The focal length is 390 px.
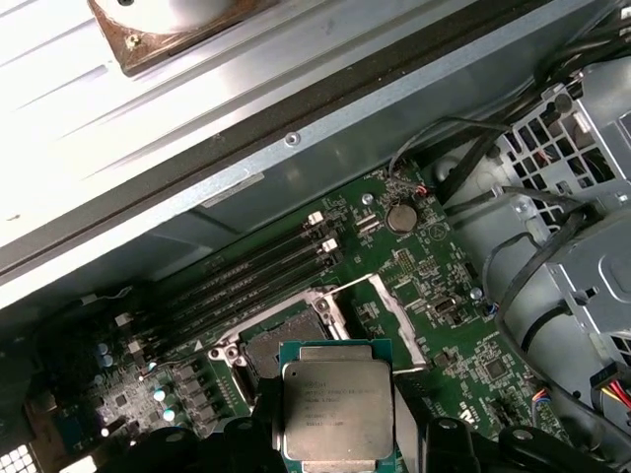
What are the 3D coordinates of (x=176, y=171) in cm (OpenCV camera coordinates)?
(-4.7, -2.4, 13.2)

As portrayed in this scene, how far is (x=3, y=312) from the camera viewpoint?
18.2 centimetres

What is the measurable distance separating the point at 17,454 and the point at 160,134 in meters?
0.23

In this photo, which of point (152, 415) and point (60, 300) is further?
point (152, 415)

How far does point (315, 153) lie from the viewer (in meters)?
0.18

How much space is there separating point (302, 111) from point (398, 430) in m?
0.12

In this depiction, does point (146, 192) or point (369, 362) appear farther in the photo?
point (369, 362)

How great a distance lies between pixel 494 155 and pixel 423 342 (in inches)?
5.93

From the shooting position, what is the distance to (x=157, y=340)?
0.27 metres

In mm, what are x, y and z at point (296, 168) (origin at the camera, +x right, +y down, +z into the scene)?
(-9, -36, 191)

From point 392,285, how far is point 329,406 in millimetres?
140

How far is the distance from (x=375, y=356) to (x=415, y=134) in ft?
0.48

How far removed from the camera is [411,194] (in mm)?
281

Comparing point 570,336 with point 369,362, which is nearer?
point 369,362

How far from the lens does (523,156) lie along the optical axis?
0.27 metres

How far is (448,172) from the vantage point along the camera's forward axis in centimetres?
29.5

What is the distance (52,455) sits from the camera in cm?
24.8

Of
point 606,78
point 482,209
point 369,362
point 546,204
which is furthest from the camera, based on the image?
point 482,209

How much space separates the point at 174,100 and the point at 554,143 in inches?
10.71

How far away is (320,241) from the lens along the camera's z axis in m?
0.27

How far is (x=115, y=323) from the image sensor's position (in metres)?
0.28

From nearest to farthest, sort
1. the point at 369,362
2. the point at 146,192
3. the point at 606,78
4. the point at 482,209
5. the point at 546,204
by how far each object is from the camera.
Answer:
the point at 146,192 → the point at 369,362 → the point at 606,78 → the point at 546,204 → the point at 482,209

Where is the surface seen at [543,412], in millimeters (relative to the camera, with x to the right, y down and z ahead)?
(158, 118, 266)
